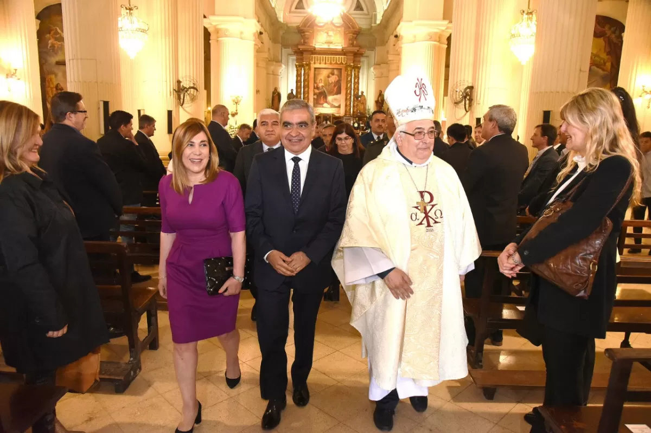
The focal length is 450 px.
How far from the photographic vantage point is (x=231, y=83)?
16.5 m

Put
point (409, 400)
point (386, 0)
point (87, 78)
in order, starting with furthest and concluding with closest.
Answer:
point (386, 0) → point (87, 78) → point (409, 400)

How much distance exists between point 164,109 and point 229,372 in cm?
1035

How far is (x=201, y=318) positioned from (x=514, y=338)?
290cm

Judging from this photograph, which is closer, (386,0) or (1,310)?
(1,310)

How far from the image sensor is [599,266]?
202cm

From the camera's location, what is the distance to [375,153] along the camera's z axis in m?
4.70

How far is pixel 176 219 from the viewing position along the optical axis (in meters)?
2.47

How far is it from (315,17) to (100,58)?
1862 centimetres

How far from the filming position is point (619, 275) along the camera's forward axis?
3258mm

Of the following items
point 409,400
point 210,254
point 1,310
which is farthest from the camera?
point 409,400

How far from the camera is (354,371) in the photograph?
3.40m

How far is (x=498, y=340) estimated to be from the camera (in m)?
3.95

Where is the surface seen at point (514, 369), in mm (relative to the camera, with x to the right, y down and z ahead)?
(1422, 1158, 3389)

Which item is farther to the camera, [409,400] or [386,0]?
[386,0]

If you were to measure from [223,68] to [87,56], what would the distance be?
889 centimetres

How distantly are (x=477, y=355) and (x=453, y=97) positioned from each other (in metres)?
9.34

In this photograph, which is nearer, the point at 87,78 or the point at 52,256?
the point at 52,256

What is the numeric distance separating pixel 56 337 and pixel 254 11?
692 inches

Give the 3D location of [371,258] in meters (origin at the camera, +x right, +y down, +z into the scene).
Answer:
(0.24, 0.22, 2.40)

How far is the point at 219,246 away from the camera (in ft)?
8.47

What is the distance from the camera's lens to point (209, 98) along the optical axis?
22.8 meters

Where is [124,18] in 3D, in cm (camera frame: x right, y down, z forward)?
(-471, -464, 1052)
